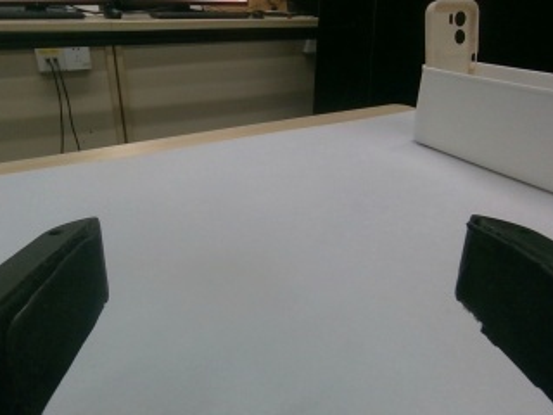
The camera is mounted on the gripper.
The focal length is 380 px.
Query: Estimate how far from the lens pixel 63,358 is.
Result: It's about 0.067 meters away.
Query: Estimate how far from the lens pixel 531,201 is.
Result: It's about 0.379 meters away.
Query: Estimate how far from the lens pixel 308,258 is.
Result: It's about 0.276 meters away.
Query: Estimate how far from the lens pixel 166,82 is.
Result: It's about 1.484 meters away.
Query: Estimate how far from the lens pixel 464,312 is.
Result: It's about 0.241 meters away.
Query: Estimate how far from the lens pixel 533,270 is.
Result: It's about 0.077 meters away.
